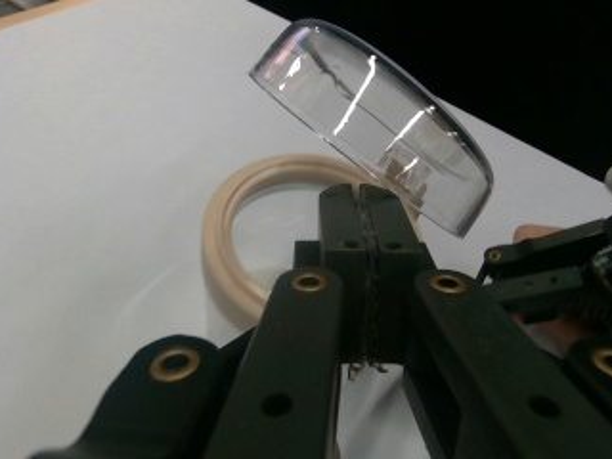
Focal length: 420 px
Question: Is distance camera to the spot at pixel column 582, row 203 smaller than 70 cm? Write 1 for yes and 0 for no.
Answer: 1

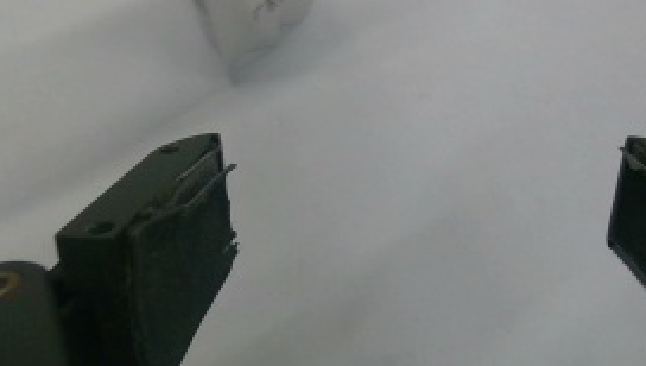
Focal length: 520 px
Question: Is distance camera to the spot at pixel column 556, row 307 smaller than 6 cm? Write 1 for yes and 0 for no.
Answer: 0

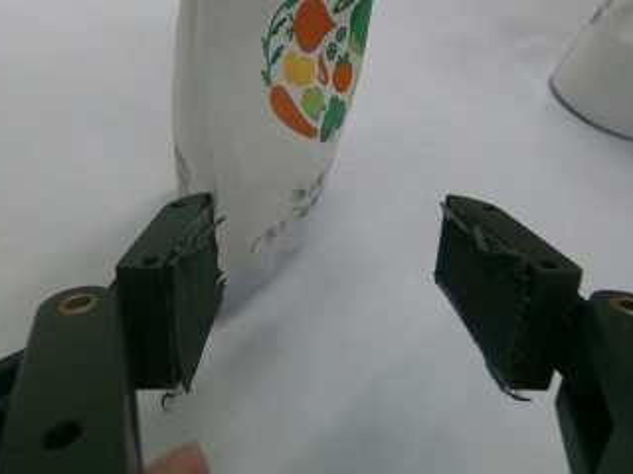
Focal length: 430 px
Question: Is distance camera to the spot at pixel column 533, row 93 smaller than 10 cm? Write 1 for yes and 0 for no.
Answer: 0

